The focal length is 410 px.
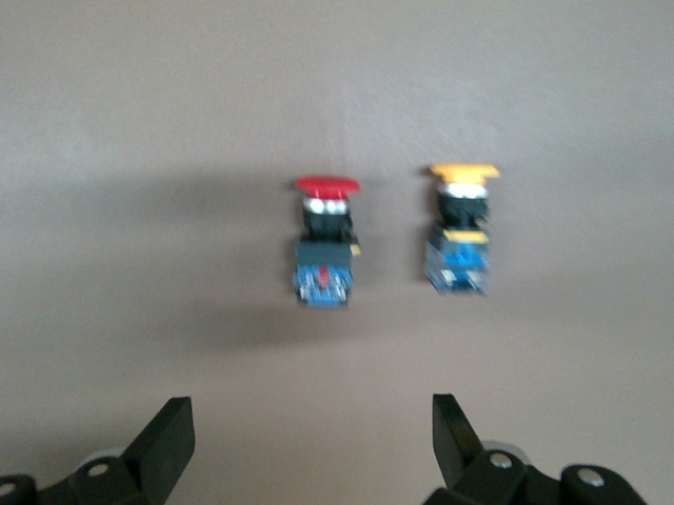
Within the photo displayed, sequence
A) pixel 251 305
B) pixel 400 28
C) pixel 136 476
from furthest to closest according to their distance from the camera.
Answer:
1. pixel 251 305
2. pixel 400 28
3. pixel 136 476

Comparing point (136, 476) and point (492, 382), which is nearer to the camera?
point (136, 476)

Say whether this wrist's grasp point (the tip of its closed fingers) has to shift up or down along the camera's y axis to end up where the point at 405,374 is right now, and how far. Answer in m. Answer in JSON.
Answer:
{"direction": "down", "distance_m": 0.026}

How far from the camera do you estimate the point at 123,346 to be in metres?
0.282

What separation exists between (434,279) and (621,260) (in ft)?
0.452

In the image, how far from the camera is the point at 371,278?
0.275 m

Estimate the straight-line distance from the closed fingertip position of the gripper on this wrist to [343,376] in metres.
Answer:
0.131

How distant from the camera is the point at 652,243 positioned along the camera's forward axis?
27.4cm

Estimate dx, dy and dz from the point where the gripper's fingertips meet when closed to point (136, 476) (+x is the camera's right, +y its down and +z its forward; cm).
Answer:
(-4.5, 0.1, -5.4)

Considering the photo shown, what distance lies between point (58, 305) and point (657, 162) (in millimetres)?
407

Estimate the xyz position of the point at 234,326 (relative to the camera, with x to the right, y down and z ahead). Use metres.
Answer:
(-0.072, 0.050, 0.280)

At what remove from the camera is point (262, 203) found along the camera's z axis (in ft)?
0.858

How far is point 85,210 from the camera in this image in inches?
10.19

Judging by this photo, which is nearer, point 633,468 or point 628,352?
point 628,352

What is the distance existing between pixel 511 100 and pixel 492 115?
0.56 inches

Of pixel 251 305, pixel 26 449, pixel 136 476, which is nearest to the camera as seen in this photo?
pixel 136 476

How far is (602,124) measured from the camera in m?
0.255

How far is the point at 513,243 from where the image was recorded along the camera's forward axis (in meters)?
0.272

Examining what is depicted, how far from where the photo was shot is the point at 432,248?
0.253m

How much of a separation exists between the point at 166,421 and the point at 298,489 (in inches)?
8.90

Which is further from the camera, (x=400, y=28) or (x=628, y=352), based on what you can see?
(x=628, y=352)

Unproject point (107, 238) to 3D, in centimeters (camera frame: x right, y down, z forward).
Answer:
(-15.1, -1.0, 26.3)

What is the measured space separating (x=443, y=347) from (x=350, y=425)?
9.1cm

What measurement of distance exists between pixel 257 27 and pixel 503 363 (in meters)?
0.275

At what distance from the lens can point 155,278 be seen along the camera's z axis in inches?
10.66

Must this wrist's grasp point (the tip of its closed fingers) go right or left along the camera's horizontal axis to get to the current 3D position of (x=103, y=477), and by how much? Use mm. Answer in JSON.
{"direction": "left", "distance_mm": 48}

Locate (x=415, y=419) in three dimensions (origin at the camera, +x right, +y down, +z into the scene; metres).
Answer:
(0.056, 0.123, 0.301)
